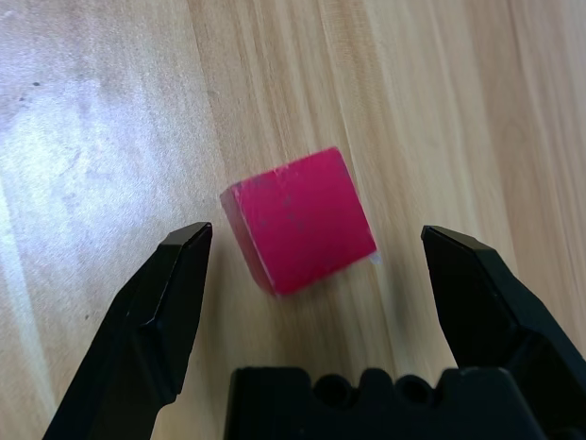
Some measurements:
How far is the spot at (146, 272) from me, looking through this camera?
0.09 meters from the camera.

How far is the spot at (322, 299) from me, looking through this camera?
0.16 meters from the camera.

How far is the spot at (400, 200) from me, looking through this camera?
0.18 meters from the camera.

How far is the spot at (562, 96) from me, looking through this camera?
0.20 meters from the camera.

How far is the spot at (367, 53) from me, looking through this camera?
0.18 meters from the camera.

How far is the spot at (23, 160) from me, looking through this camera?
0.13 meters from the camera.

